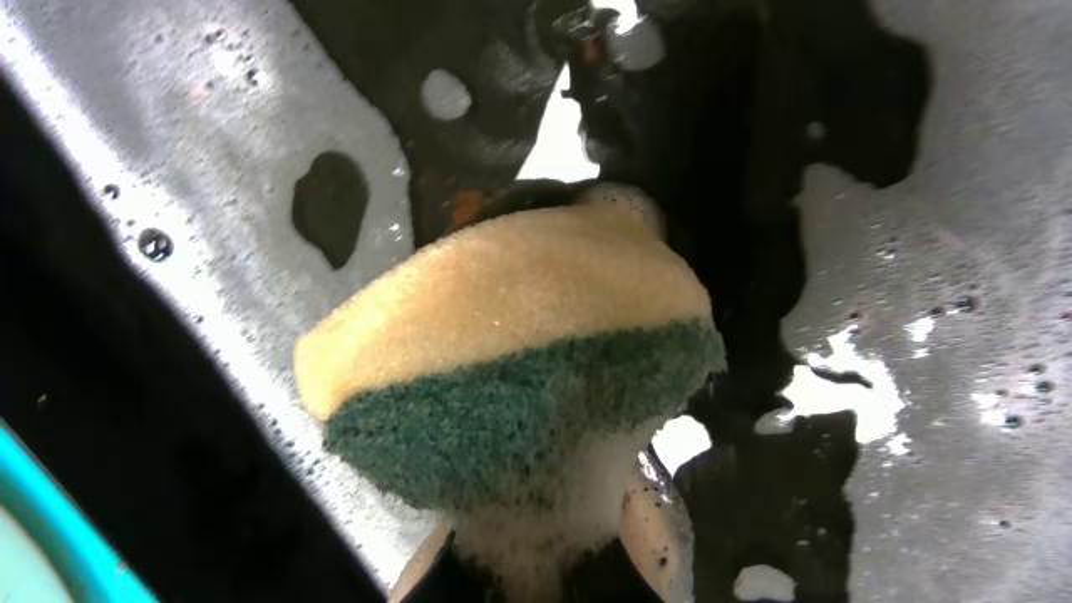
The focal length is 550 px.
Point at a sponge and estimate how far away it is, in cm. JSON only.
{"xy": [496, 374], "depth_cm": 7.0}
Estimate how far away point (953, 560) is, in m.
0.097
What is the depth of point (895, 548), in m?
0.099
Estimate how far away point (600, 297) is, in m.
0.072
